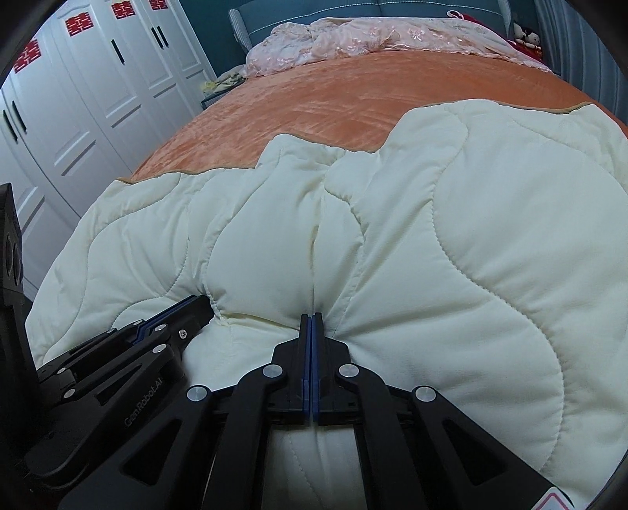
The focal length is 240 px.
> From where the camera stands, is the surface at <235, 273> or the surface at <410, 157> closer?
It looks like the surface at <410, 157> is nearer.
> From where the camera stands, is the surface at <307, 448> or the surface at <451, 119> closer?
It looks like the surface at <307, 448> is nearer.
> From where the camera stands, is the surface at <309, 462> or the surface at <484, 133> closer?
It looks like the surface at <309, 462> is nearer.
